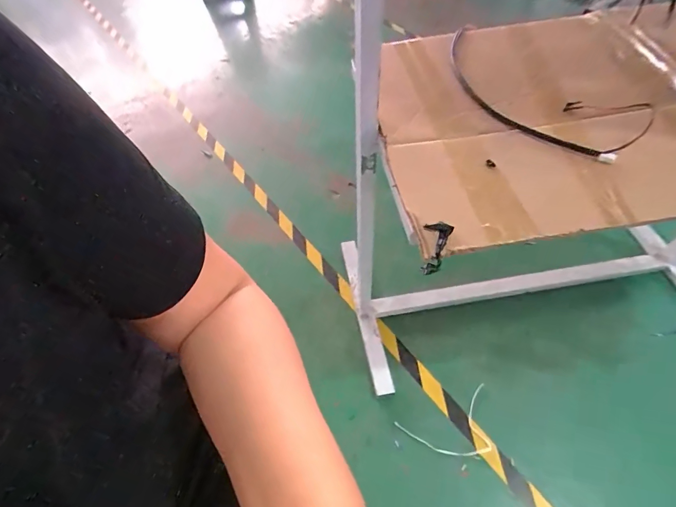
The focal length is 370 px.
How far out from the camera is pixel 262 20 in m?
2.066

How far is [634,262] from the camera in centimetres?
104.2

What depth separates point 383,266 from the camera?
1.214 meters

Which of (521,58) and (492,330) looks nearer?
(521,58)

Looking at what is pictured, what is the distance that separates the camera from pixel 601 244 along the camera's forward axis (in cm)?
99.0

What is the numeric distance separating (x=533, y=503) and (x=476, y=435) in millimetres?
157

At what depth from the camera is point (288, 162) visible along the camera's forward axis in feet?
5.264

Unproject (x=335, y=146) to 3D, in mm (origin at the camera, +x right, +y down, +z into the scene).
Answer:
(-10, -408, 1419)

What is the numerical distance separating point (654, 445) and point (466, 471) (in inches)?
17.33

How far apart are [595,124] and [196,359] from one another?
0.621 meters

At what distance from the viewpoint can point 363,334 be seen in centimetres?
102.9

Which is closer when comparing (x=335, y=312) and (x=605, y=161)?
(x=605, y=161)

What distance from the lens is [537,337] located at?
3.096 ft

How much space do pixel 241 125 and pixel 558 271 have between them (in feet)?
4.837

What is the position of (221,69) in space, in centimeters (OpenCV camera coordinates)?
(-55.8, -88.0, 177.8)

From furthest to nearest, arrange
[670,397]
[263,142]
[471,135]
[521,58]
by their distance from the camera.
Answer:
1. [263,142]
2. [670,397]
3. [521,58]
4. [471,135]

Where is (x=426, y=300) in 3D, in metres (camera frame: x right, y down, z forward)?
(0.253, 0.134, 1.062)

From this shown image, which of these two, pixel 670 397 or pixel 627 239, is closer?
pixel 670 397

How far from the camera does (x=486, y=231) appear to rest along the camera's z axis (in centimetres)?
44.9

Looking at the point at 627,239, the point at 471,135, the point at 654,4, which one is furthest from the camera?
the point at 627,239

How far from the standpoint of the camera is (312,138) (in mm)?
1552

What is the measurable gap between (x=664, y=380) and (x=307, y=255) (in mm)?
956

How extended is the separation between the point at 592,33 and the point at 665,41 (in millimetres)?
126
